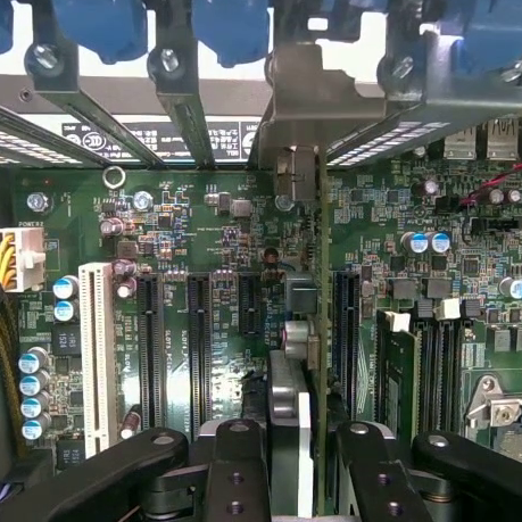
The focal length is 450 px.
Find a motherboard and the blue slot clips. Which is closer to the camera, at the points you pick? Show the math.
Motherboard: pixel (190, 237), depth ≈ 18.6 cm
Blue slot clips: pixel (234, 22), depth ≈ 6.6 cm
Comparison: 6.6 < 18.6
Closer to the camera: blue slot clips
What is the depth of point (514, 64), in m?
0.077
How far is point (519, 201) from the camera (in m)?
0.194
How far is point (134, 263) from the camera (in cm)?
18.4
